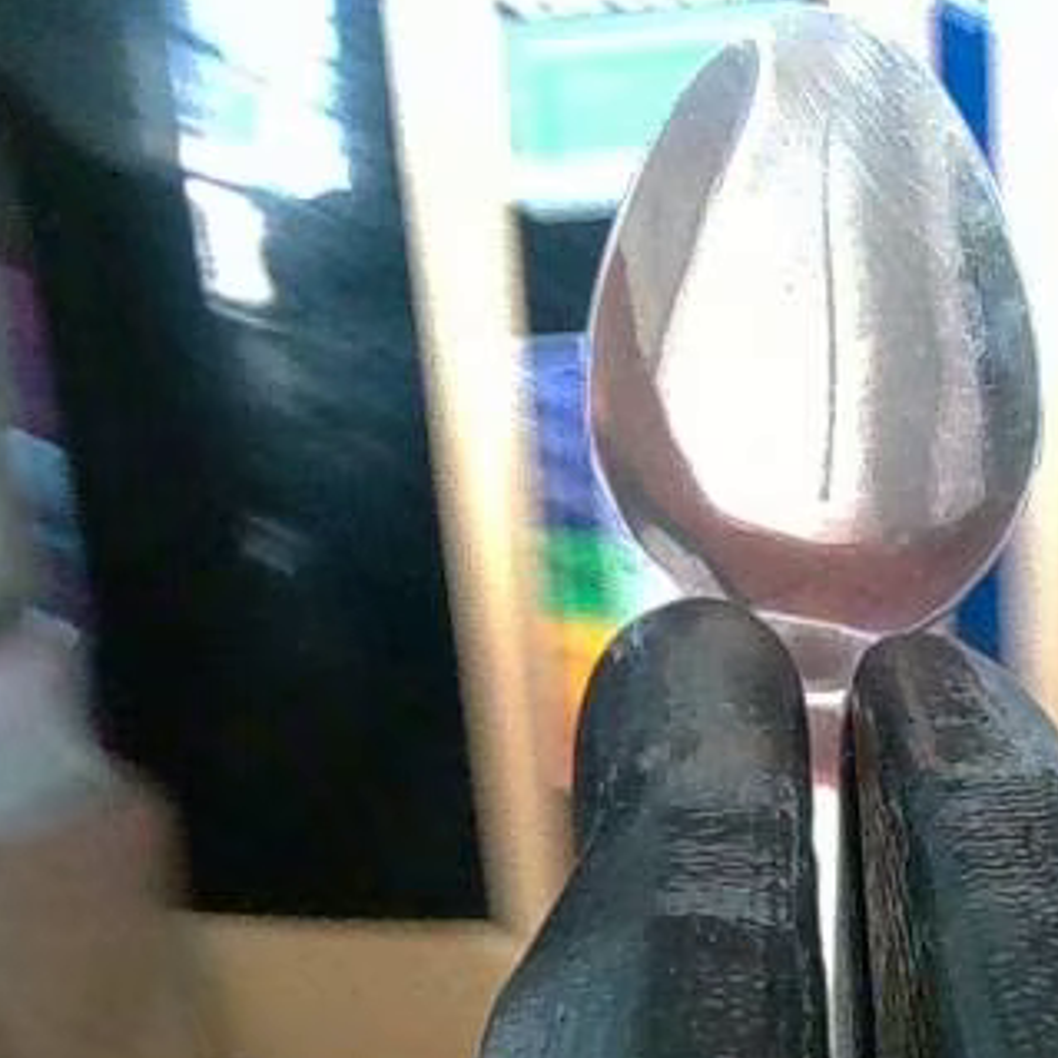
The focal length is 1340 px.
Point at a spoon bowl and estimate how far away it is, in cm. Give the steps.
Location: (810, 326)
Edge pixels: (654, 556), (977, 147)
Apparent size = √((977 − 654)² + (556 − 147)²) = 521 px
Actual size ≈ 4.5 cm
Distance = focal length × actual size / apparent size = 1340 × 4.5 / 521 = 11.6 cm
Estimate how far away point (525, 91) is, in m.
0.272
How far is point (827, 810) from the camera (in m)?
0.092
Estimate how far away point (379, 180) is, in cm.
28.1
